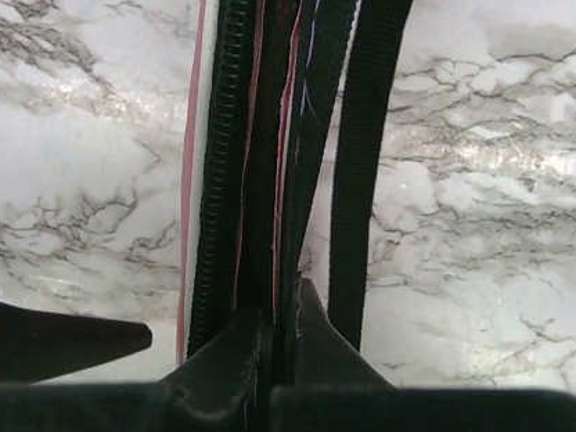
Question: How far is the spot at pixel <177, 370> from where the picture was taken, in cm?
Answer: About 9 cm.

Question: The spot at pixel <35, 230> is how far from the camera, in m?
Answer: About 0.31 m.

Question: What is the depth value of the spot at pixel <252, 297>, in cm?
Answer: About 12 cm.

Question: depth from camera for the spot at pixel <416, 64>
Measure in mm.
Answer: About 297 mm.

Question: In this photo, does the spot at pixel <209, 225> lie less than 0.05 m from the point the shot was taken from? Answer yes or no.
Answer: No.

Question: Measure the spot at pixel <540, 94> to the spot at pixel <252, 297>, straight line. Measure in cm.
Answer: About 25 cm.

